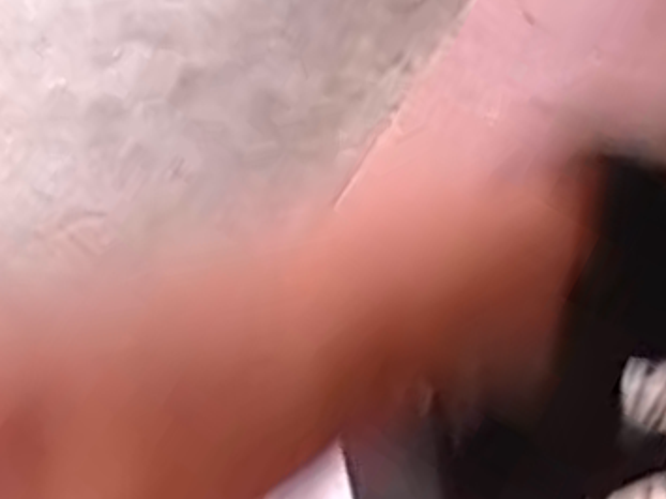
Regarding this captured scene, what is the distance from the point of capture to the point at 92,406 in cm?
19.3

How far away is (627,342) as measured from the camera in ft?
0.81

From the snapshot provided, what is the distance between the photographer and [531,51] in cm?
136.1

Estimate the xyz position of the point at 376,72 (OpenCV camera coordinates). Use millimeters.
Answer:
(45, -186, 1365)

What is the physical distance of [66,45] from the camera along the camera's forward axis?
135.7cm

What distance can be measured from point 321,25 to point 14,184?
0.38 meters

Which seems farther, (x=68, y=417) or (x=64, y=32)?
(x=64, y=32)

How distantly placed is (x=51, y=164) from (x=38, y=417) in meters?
1.07

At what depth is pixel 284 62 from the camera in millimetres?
1366

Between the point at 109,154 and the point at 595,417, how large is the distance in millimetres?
1035

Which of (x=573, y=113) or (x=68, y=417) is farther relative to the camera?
(x=573, y=113)

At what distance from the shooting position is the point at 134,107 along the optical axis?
4.256 feet

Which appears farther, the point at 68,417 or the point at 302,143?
the point at 302,143

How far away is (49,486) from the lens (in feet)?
0.63

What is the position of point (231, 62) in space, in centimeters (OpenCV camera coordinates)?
(-10.4, -19.1, 133.7)

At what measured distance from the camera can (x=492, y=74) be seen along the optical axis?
1359 mm

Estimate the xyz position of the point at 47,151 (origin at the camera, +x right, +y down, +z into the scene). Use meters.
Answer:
(-0.270, -0.094, 1.245)

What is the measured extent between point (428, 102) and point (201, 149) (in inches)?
9.81

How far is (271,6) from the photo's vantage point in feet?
4.57

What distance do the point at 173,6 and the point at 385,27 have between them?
22.7 cm

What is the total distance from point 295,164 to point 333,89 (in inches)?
5.14
